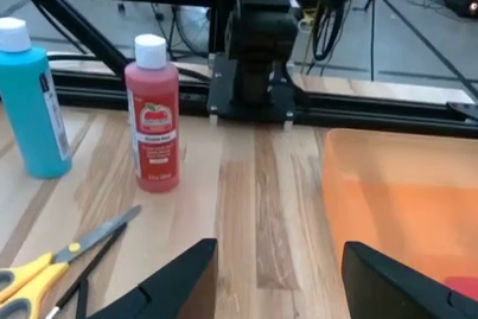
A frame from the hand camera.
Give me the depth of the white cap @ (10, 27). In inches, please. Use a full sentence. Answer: In camera coordinates, the white cap @ (10, 27) has a depth of 13.3 in.
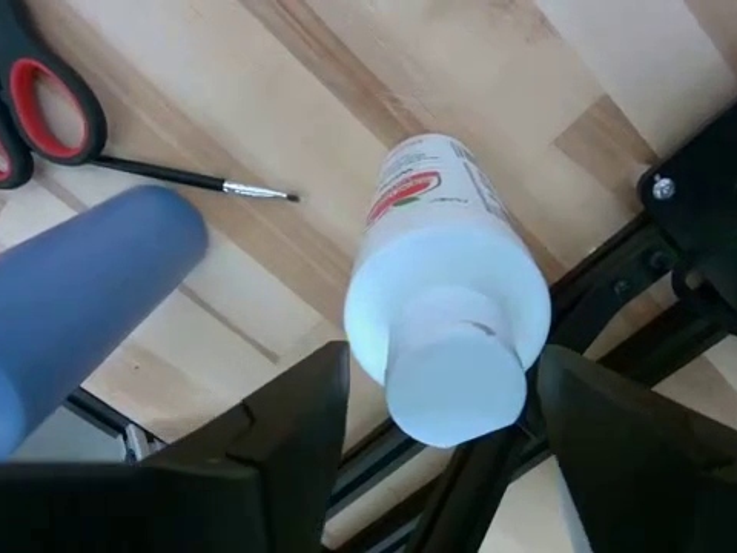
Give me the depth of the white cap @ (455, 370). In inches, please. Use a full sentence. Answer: In camera coordinates, the white cap @ (455, 370) has a depth of 4.0 in.
